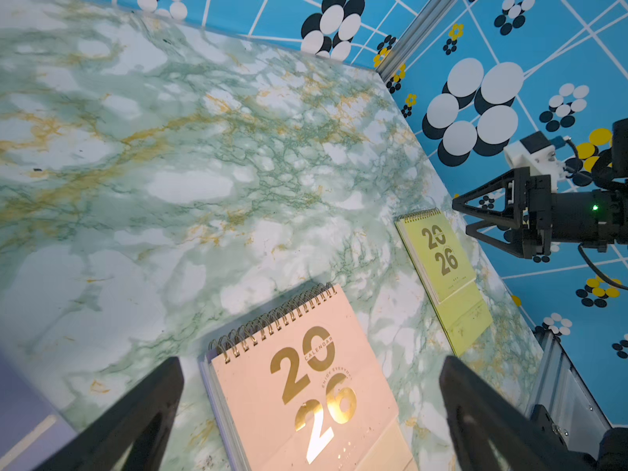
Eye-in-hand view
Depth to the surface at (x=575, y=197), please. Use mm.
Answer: 306 mm.
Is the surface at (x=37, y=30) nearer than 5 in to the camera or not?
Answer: No.
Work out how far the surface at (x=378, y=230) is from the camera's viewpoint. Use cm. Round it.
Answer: 43 cm.
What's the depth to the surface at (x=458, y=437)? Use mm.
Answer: 89 mm.
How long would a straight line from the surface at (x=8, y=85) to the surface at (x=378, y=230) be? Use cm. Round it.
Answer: 44 cm.
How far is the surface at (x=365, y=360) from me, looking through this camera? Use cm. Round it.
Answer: 28 cm.
